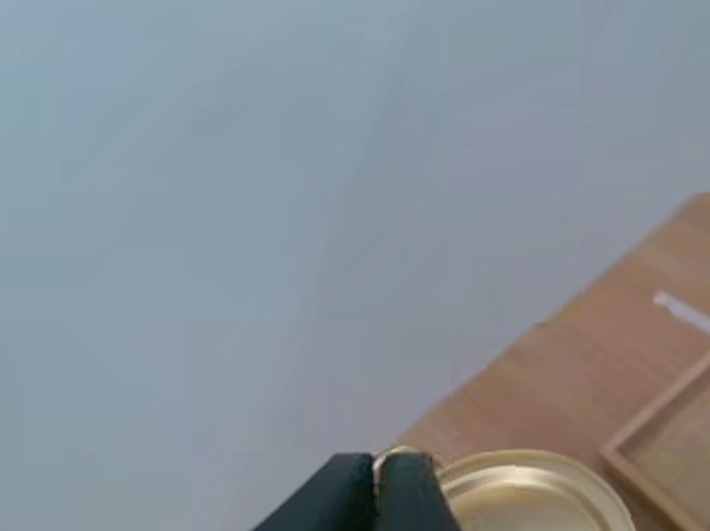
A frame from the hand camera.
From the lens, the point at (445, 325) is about 588 millimeters away.
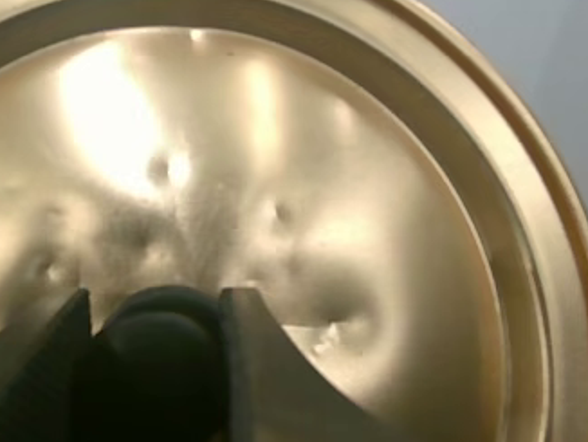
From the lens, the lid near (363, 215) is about 145 millimeters away.
